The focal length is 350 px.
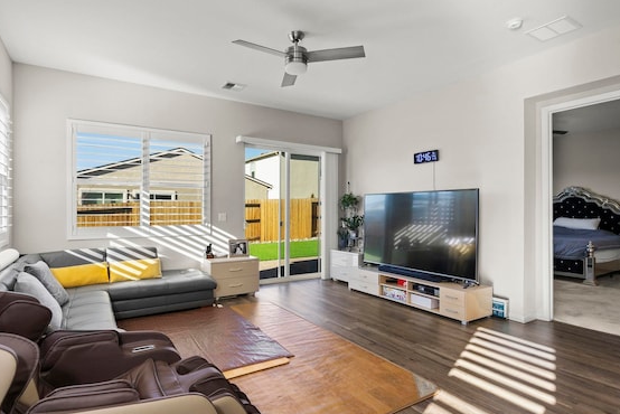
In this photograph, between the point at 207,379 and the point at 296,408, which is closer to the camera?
the point at 207,379

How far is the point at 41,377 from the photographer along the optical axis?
1244 millimetres

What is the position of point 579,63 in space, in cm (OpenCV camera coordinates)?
(253, -136, 340)

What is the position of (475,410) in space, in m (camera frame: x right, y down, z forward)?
(1.01, 1.24, 2.19)

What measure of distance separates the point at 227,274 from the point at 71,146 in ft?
8.06

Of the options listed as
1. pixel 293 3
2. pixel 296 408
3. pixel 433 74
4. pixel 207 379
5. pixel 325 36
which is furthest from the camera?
pixel 433 74

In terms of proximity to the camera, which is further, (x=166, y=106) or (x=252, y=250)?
(x=252, y=250)

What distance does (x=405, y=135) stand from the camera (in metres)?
5.18

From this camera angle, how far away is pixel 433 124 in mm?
4787

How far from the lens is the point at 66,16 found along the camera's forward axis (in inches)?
111

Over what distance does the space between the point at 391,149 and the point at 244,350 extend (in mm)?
3680

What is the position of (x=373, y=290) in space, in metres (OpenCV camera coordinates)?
(0.87, 1.16, 4.92)

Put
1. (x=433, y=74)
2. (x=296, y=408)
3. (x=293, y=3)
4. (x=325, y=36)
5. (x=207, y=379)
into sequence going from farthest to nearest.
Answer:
(x=433, y=74) → (x=325, y=36) → (x=293, y=3) → (x=296, y=408) → (x=207, y=379)

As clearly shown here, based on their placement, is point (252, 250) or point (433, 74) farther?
point (252, 250)

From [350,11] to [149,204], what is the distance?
134 inches

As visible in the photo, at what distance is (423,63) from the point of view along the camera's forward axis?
387 centimetres

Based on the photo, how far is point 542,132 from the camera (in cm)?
396

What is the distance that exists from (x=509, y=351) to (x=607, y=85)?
265cm

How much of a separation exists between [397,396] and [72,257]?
3721 mm

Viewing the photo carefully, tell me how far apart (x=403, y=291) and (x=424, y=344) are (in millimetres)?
1272

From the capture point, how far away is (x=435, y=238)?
14.1 feet

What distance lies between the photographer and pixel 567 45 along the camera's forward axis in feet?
11.3

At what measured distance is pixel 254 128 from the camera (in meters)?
5.40
